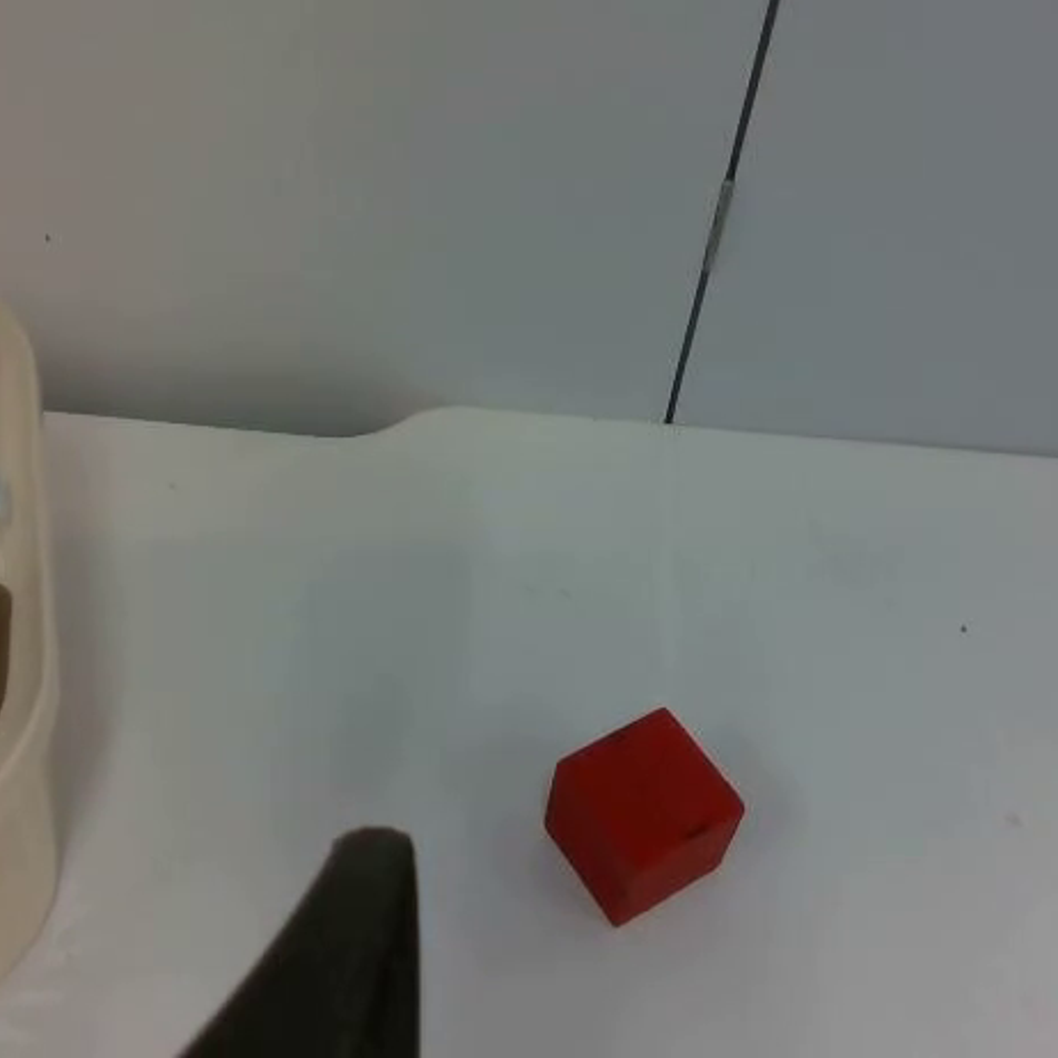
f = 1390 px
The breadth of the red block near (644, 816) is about 7 cm.
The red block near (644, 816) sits 50 cm from the camera.
